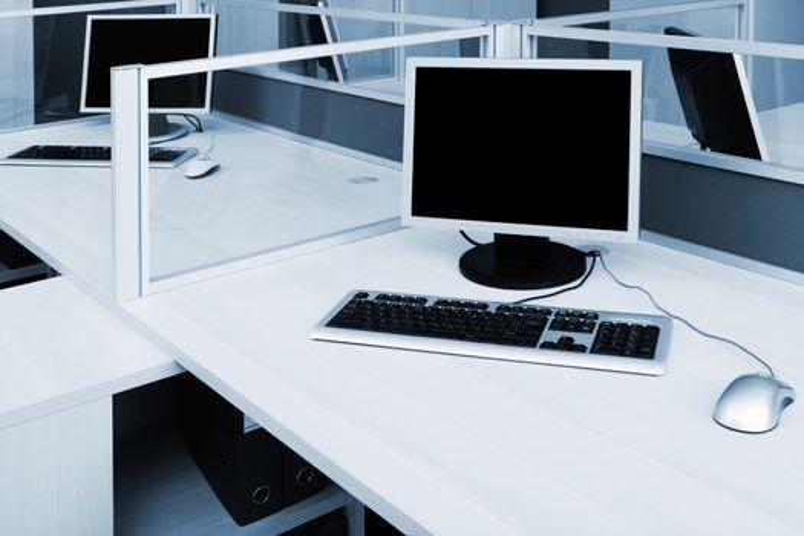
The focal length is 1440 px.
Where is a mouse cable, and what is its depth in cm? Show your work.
Location: (685, 320)
Endpoints: (601, 265), (775, 374)
Size in the image = √((775 - 601)² + (374 - 265)²) = 205 px
Real size ≈ 30.9 cm
Distance from the camera = focal length · real size / size in the image = 1440 · 30.9 / 205 = 217.1 cm
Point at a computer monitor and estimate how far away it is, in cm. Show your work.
Location: (522, 160)
Endpoints: (406, 135), (636, 184)
Size in the image = √((636 - 406)² + (184 - 135)²) = 235 px
Real size ≈ 38.1 cm
Distance from the camera = focal length · real size / size in the image = 1440 · 38.1 / 235 = 233.5 cm
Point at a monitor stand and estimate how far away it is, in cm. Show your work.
Location: (522, 262)
Endpoints: (460, 262), (585, 264)
Size in the image = √((585 - 460)² + (264 - 262)²) = 125 px
Real size ≈ 20.8 cm
Distance from the camera = focal length · real size / size in the image = 1440 · 20.8 / 125 = 239.6 cm
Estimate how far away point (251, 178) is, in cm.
306.3
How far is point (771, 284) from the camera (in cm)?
234.2
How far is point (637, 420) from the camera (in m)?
1.906
